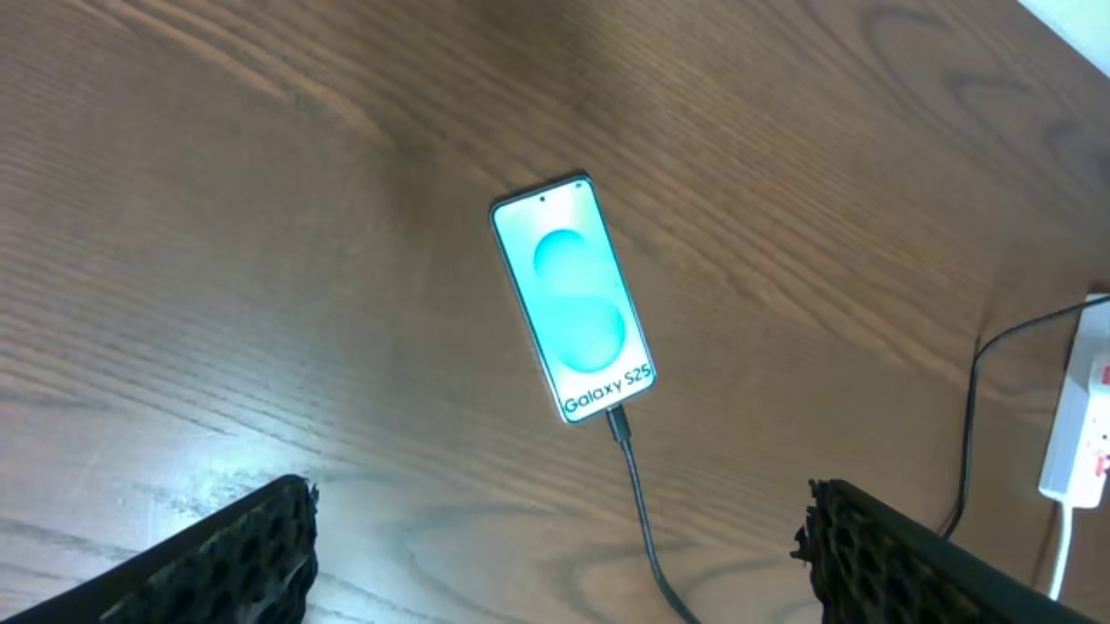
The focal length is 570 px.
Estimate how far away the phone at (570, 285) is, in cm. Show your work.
True size ≈ 14.6 cm
Edge pixels: (537, 188), (612, 404)
Apparent size = sqrt((612 - 537)^2 + (404 - 188)^2) = 229 px
Depth = focal length * true size / apparent size = 570 * 14.6 / 229 = 36.3 cm
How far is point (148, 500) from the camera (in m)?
0.288
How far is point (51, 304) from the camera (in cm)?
27.0
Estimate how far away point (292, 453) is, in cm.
31.0
